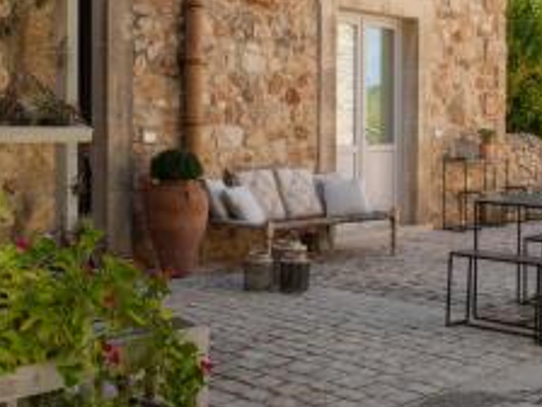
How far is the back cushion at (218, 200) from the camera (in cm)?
687.5
